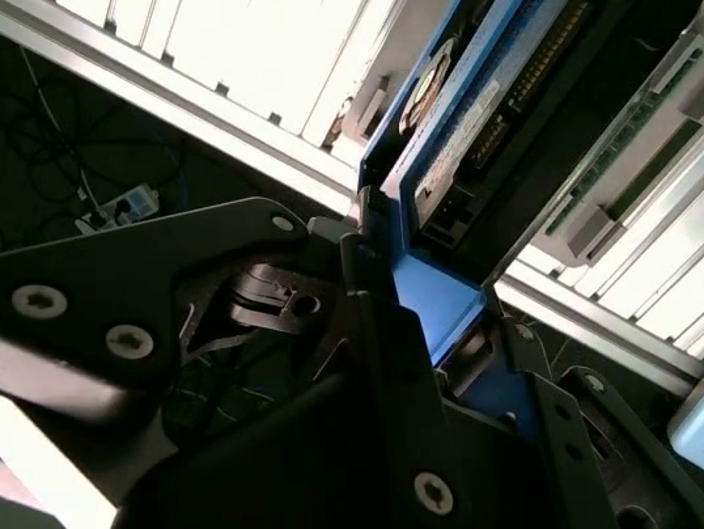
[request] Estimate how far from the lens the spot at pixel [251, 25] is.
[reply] Looks like 13.0 inches.
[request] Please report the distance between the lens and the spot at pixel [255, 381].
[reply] 58.2 inches from the camera.
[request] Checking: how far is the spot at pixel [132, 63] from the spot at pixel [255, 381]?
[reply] 48.4 inches
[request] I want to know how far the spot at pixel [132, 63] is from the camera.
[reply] 13.8 inches or so.
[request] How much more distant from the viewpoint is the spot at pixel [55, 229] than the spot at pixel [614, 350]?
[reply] The spot at pixel [55, 229] is 37.2 inches farther back.
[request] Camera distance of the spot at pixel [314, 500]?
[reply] 2.6 inches from the camera.
